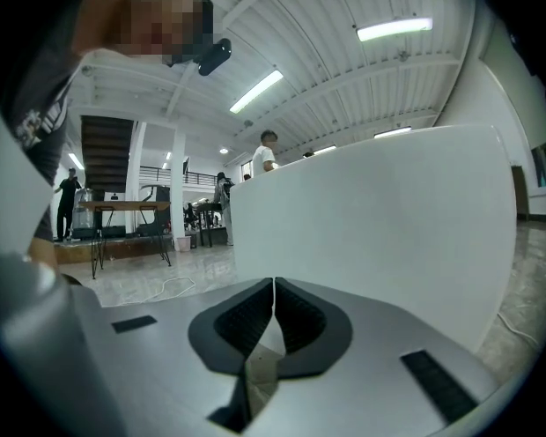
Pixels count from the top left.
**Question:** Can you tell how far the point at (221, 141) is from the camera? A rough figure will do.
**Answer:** 308 centimeters

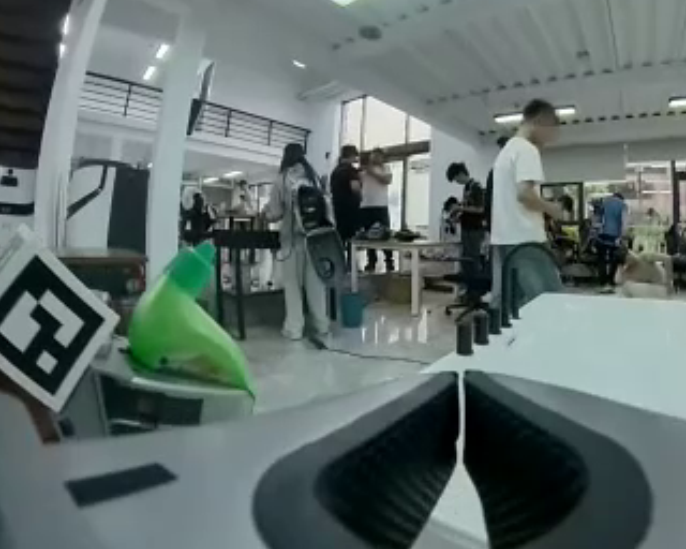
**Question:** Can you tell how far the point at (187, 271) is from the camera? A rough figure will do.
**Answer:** 25 centimeters

